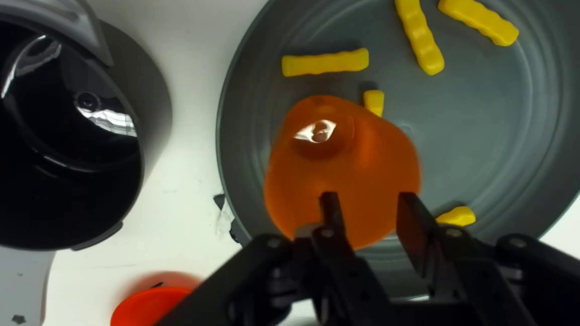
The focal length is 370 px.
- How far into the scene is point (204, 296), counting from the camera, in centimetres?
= 10
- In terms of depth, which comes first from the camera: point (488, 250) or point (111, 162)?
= point (488, 250)
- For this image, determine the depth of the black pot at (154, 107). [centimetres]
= 20
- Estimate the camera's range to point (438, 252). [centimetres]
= 12
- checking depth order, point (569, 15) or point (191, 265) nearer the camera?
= point (569, 15)
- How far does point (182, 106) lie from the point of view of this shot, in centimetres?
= 24
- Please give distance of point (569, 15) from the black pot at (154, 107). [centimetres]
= 25
